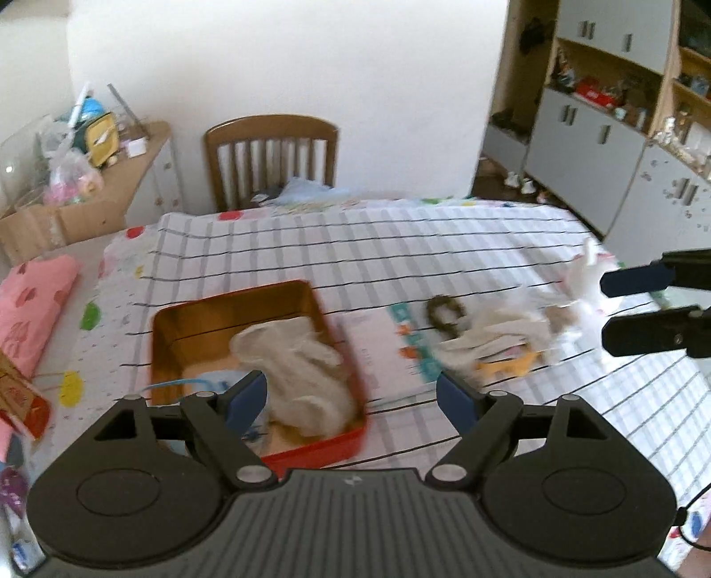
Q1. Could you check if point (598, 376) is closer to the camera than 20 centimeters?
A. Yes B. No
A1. B

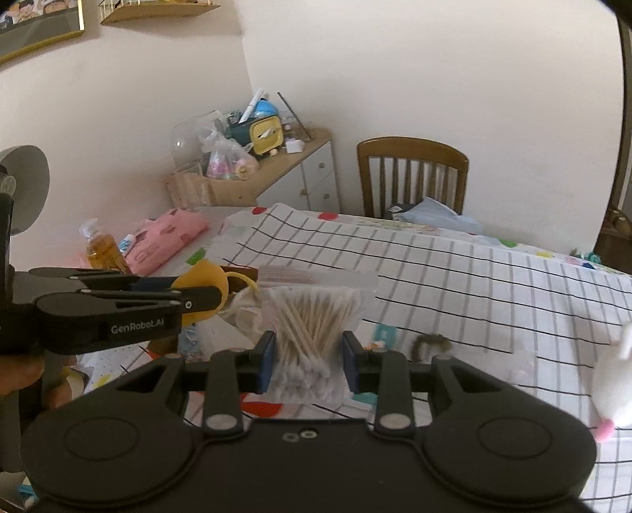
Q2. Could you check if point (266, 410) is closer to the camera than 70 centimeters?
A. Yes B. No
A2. A

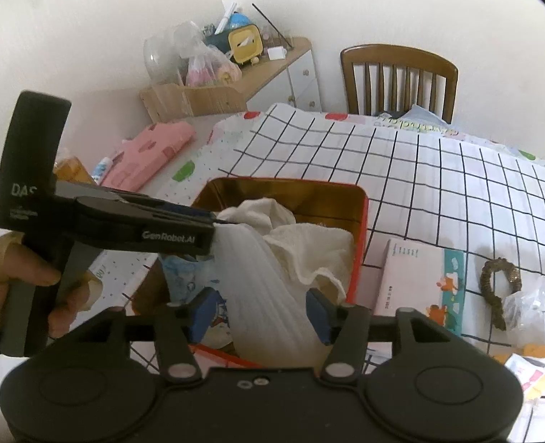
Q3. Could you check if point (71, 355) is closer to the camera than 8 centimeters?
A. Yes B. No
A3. A

